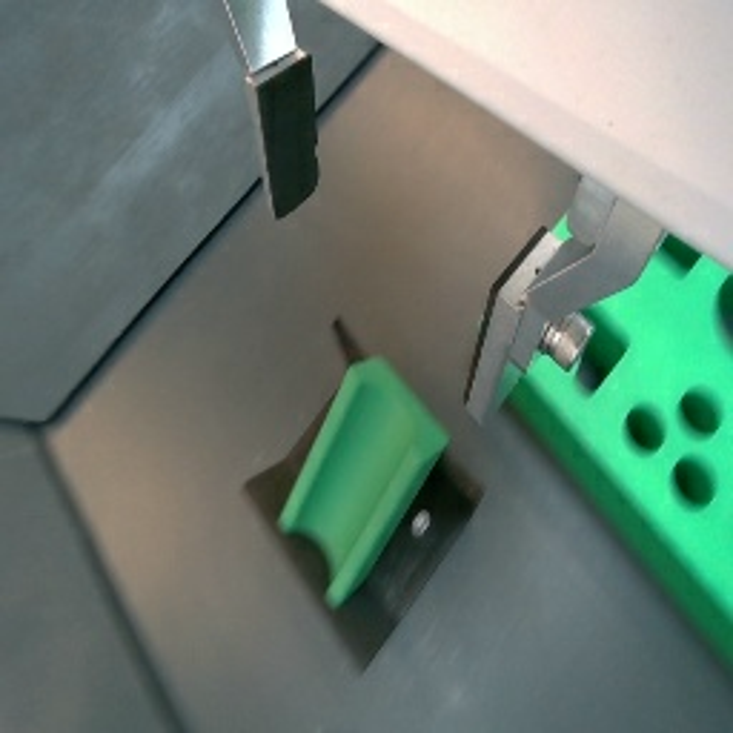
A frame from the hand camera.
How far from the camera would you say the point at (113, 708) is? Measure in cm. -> 29.2 cm.
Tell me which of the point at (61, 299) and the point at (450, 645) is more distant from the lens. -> The point at (61, 299).
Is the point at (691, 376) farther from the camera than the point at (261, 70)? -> Yes.
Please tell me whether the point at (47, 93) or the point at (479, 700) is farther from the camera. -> The point at (47, 93).
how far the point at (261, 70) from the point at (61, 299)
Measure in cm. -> 32.2 cm.
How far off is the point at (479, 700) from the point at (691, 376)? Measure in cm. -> 19.7 cm.
